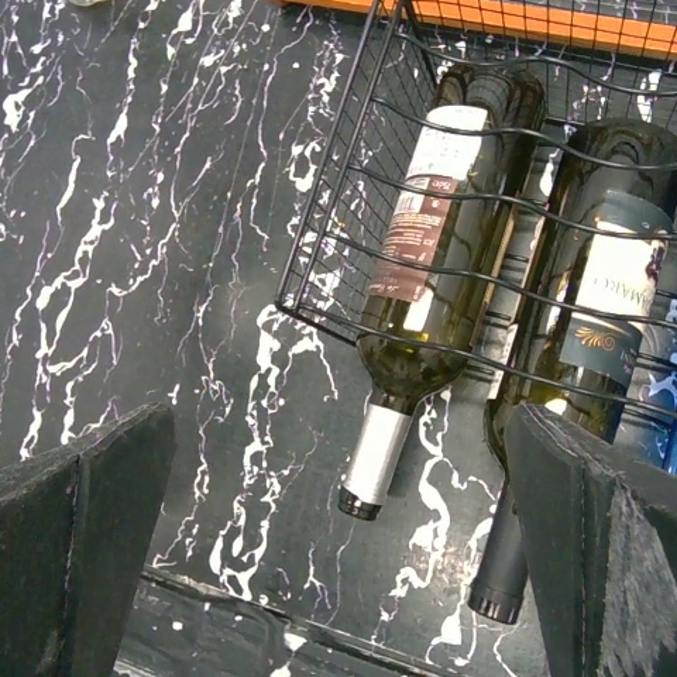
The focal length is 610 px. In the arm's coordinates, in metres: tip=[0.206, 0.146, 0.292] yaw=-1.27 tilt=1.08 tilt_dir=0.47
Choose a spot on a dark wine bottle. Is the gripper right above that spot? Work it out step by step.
Dark wine bottle: at (594, 271)
Where the gripper would land: (479, 442)
Gap right in the image ≈ 0.075 m
Gap up in the image ≈ 0.088 m
Image right, in the arm's axes = (cos(yaw), sin(yaw)) = (cos(-1.27), sin(-1.27)) = (0.296, -0.955)
Image up, in the arm's axes = (-sin(yaw), cos(yaw)) = (0.955, 0.296)
Move = gap right · image right + gap up · image up = 0.075 · (0.296, -0.955) + 0.088 · (0.955, 0.296) = (0.106, -0.046) m
Goal = tip + move = (0.206, 0.146) + (0.106, -0.046) = (0.312, 0.100) m
Length of the move = √(0.106² + (-0.046)²) = 0.116 m
Lined up (within 0.02 m)? 0.116 ≥ 0.02, so no
